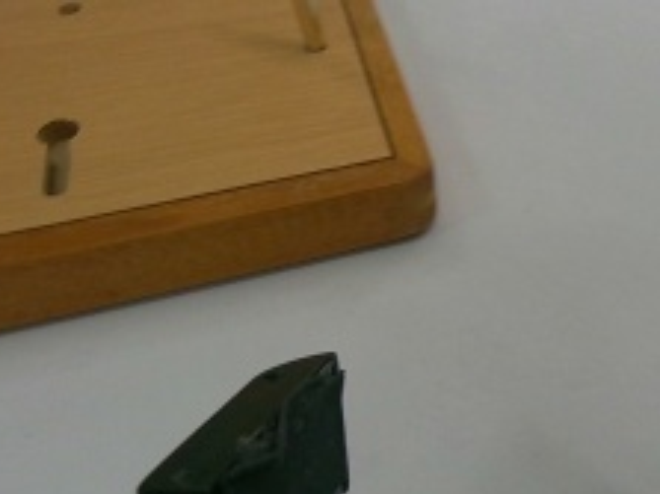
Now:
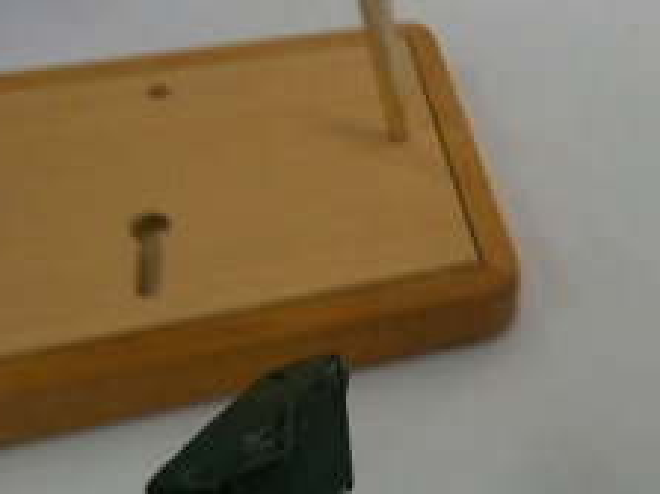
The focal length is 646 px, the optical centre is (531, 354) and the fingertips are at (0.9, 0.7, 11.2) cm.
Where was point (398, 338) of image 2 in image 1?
[312, 234]
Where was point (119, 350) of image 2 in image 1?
[25, 245]
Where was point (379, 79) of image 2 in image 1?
out of view
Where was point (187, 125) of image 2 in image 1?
[99, 39]
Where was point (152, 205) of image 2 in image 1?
[61, 113]
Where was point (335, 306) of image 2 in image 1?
[247, 198]
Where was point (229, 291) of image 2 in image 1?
[138, 189]
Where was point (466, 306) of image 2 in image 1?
[380, 198]
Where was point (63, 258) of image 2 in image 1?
out of view
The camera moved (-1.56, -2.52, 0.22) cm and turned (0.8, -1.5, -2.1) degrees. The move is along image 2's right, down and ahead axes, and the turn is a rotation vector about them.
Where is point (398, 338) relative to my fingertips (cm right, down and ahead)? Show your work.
Same point in image 1: (312, 234)
Lens distortion: small
With the camera's turn undone = (312, 234) rotated by (-0.8, 1.5, 2.1) degrees = (336, 237)
Disparity in y = 237 - 338 = -101 px
Pixels from centre = 237 - 354 = -117 px
Depth = (focal length · move down - pixels from centre · move ahead) / disparity = (646 · (-2.52) - (-117) · 0.22) / (-101) = (-1627.92 - (-25.74)) / (-101) = -1602.18 / (-101) = 15.9 cm
Right of the camera = (x - centre x) · depth / focal length = (398 - 531) · 15.9 / 646 = -3.3 cm
Down from the camera = (y - centre y) · depth / focal length = (338 - 354) · 15.9 / 646 = -0.4 cm
Offset = (right, down, depth) - fingertips = (-3.3, -0.4, 15.9) - (0.9, 0.7, 11.2) = (-4.2, -1.1, 4.7) cm
Between the fingers? no
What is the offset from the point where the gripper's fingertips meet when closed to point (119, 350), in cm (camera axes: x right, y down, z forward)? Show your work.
Same point in image 1: (25, 245)
Lens distortion: small
With the camera's turn undone = (25, 245) rotated by (-0.8, 1.5, 2.1) degrees = (57, 239)
Disparity in y = 239 - 350 = -111 px
Pixels from centre = 239 - 354 = -115 px
Depth = (focal length · move down - pixels from centre · move ahead) / disparity = (646 · (-2.52) - (-115) · 0.22) / (-111) = (-1627.92 - (-25.3)) / (-111) = -1602.62 / (-111) = 14.4 cm
Right of the camera = (x - centre x) · depth / focal length = (119 - 531) · 14.4 / 646 = -9.2 cm
Down from the camera = (y - centre y) · depth / focal length = (350 - 354) · 14.4 / 646 = -0.1 cm
Offset = (right, down, depth) - fingertips = (-9.2, -0.1, 14.4) - (0.9, 0.7, 11.2) = (-10.1, -0.8, 3.2) cm
Between the fingers? no
